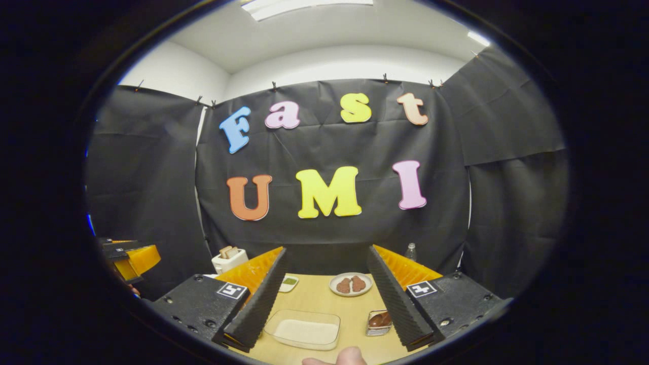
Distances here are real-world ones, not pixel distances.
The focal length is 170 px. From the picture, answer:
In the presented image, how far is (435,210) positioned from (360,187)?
493mm

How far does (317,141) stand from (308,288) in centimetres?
91.9

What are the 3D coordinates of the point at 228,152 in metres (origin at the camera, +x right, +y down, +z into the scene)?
(-0.669, -0.262, 0.956)

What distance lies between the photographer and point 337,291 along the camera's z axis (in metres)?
0.591

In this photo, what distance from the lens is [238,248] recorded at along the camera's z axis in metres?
0.882

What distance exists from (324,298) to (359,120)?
1.132m

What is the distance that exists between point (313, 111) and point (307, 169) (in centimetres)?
45.3

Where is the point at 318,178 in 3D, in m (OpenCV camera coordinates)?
(-0.044, -0.047, 0.934)

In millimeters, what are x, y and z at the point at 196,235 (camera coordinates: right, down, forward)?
(-812, 354, 740)

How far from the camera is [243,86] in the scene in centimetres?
129.4

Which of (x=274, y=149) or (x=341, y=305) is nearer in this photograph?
(x=341, y=305)

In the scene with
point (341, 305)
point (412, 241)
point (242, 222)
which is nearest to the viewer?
point (341, 305)

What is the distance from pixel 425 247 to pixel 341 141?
2.929 ft

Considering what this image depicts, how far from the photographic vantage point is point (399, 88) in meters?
0.968

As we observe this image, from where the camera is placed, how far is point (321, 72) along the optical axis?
1.173m

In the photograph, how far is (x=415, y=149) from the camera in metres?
0.881

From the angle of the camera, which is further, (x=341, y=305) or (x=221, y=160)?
(x=221, y=160)

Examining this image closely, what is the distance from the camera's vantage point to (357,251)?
2.752 ft

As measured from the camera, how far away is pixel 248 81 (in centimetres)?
127.9

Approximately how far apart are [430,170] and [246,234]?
4.017 ft

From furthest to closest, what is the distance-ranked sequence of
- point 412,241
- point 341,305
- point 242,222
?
point 242,222, point 412,241, point 341,305

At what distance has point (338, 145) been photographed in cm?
94.4
